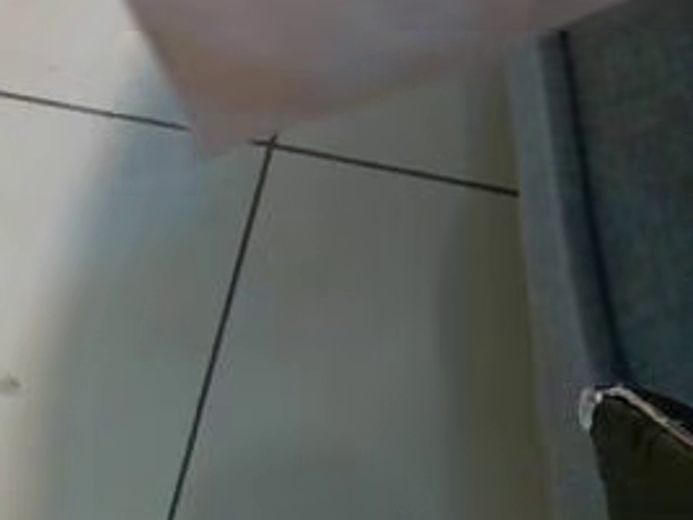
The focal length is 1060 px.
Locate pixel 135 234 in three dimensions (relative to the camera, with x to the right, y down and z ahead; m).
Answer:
(-0.125, -0.016, 0.619)

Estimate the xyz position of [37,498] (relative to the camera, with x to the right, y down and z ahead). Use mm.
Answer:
(-164, 126, 542)

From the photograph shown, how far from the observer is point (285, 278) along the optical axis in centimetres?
61.2

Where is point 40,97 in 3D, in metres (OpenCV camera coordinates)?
(-0.194, -0.104, 0.659)

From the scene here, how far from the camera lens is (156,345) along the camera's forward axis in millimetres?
588

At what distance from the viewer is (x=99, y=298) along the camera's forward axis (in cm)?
59.9

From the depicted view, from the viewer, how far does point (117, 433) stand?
0.562 metres

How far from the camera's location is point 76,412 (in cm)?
56.6

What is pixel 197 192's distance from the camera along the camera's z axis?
63.6 cm

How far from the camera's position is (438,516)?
551 millimetres

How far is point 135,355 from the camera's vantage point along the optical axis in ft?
1.916

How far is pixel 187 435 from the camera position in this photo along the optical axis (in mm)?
564

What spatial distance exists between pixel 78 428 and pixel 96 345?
0.163ft
